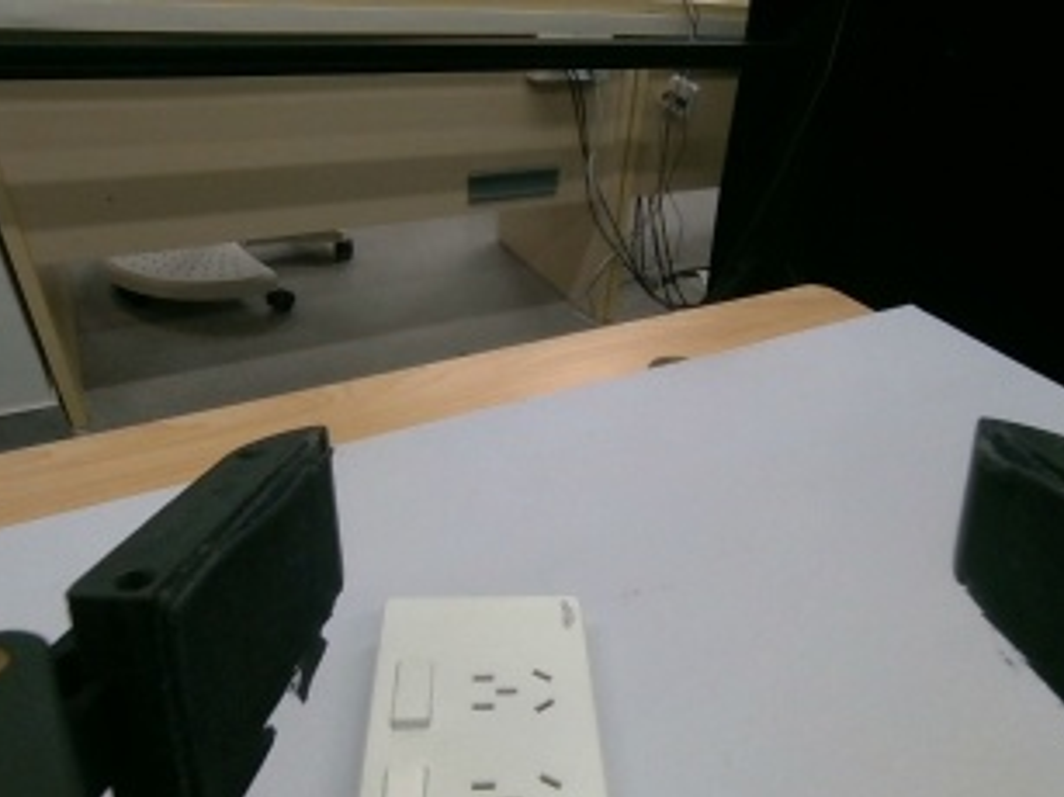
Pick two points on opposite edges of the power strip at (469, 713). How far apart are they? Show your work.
Actual size ~ 8.3 cm
Opposite edges: (372, 713), (594, 713)
Apparent size = 594 - 372 = 222 px
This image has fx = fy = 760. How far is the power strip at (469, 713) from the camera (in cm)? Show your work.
Distance = focal length * actual size / apparent size = 760 * 8.3 / 222 = 28.4 cm
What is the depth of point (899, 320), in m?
0.65
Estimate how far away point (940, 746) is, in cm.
31.5
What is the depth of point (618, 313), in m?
1.93
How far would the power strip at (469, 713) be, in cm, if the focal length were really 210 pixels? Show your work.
Distance = focal length * actual size / apparent size = 210 * 8.3 / 222 = 7.9 cm
